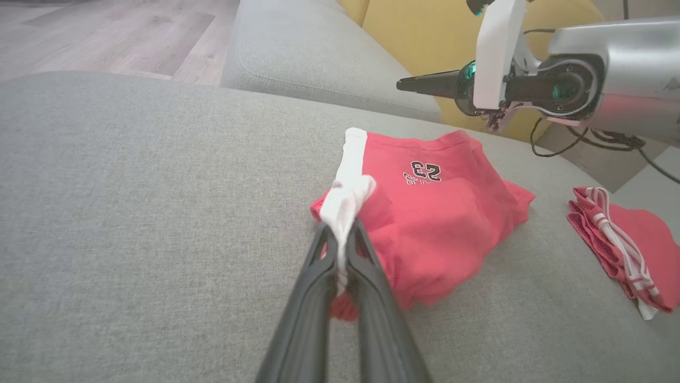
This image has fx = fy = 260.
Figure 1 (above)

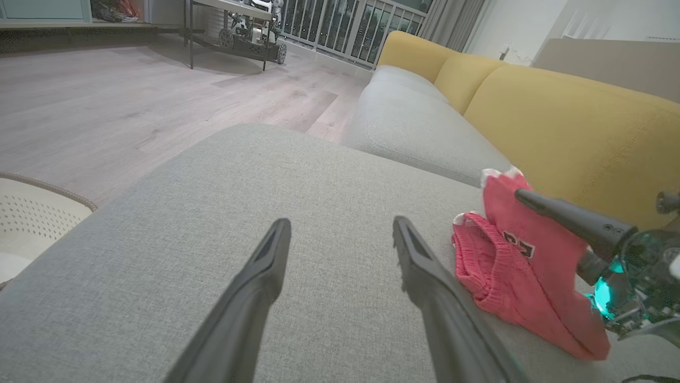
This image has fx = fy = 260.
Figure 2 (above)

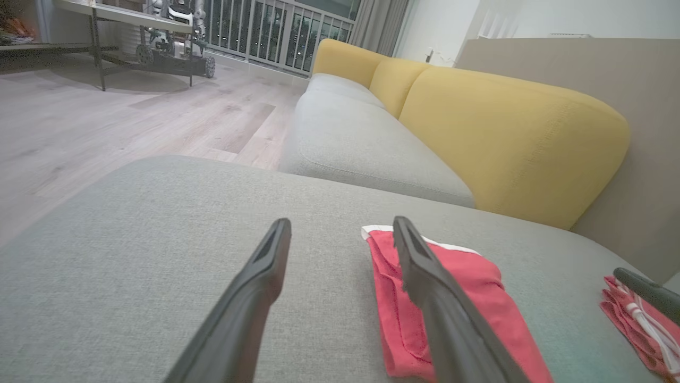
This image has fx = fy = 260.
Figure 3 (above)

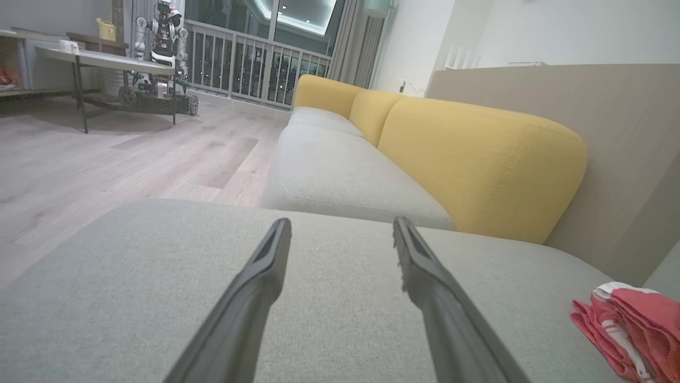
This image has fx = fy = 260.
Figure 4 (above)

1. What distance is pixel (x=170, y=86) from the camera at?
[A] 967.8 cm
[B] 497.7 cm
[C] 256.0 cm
C
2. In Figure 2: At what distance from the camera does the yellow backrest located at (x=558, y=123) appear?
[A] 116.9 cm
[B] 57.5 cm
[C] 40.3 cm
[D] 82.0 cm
D
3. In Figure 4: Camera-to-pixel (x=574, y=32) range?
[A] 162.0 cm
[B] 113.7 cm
B
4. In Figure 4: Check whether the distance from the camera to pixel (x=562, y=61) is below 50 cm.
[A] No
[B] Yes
A
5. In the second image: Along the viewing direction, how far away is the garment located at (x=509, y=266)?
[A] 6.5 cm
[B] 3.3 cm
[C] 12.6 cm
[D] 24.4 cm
D
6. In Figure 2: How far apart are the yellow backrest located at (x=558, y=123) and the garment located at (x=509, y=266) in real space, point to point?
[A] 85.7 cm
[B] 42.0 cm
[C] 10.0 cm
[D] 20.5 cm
A
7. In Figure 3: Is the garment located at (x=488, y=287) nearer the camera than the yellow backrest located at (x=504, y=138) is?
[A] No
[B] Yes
B
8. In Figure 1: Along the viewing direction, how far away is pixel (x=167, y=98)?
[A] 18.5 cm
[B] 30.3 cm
B
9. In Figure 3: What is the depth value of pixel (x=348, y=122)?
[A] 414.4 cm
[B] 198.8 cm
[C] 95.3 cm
C
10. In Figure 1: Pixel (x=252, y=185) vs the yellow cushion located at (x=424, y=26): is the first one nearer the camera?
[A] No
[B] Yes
B
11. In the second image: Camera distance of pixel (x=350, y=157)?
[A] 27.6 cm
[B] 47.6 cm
B
